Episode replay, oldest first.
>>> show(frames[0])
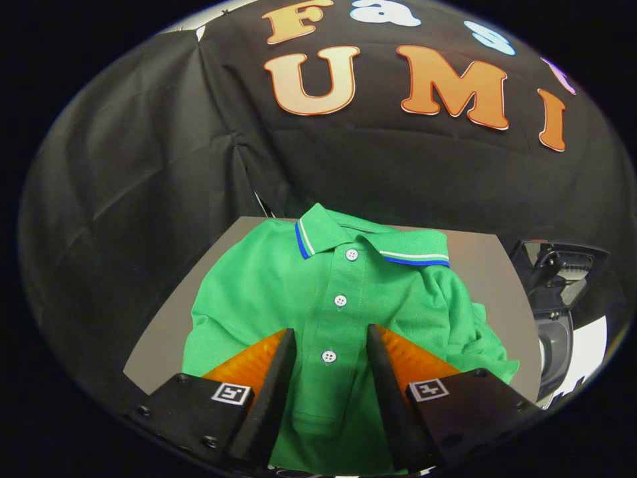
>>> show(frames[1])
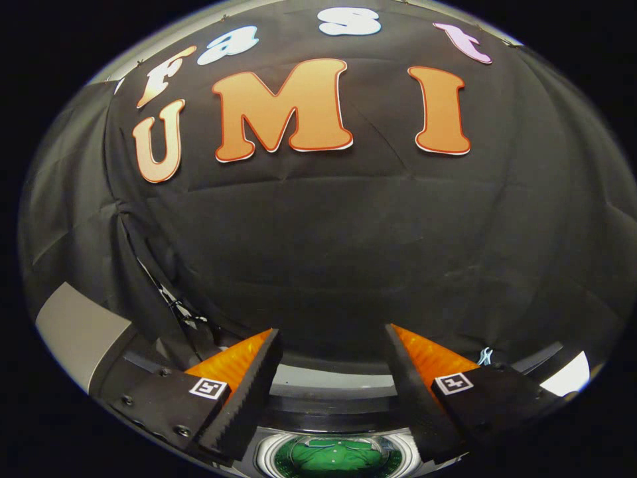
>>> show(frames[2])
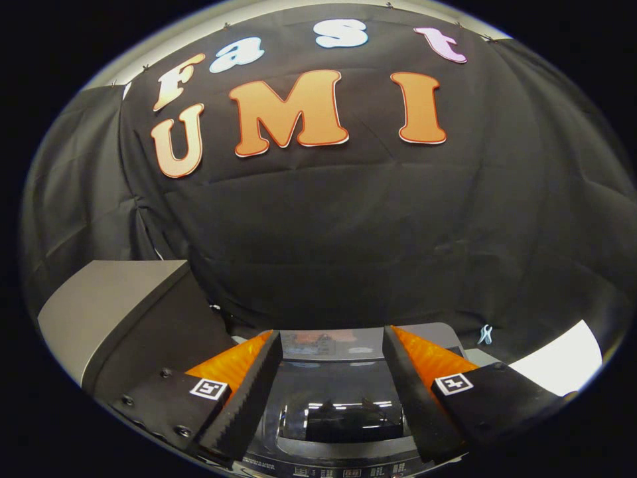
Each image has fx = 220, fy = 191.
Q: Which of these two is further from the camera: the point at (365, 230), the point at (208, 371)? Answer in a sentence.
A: I think the point at (365, 230).
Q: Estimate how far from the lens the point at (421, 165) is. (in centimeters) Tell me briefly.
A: Around 63.1 cm.
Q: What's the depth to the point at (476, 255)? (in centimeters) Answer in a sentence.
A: Its depth is about 74.5 cm.
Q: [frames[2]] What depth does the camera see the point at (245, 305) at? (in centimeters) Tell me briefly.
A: Estimated at 115.2 cm.
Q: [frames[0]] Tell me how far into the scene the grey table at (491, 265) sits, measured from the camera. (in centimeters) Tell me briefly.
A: 21.9 cm from the camera.
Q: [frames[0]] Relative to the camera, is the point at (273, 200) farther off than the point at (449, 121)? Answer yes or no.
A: yes
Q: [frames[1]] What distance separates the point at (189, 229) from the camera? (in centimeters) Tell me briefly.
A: Estimated at 74.5 cm.
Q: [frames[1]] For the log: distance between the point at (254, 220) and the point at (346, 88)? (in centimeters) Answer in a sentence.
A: I get 51.9 cm.
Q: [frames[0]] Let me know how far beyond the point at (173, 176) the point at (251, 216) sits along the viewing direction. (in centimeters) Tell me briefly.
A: Roughly 37.2 cm farther from the camera.
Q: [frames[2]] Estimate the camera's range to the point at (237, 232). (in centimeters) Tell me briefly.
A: Depth: 88.3 cm.
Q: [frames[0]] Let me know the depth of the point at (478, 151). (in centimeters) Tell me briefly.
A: Close to 56.1 cm.
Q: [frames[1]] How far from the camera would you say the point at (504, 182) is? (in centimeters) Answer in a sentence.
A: That's 45.8 cm.
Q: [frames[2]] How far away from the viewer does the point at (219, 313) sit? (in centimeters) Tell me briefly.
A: Looks like 129.6 cm.
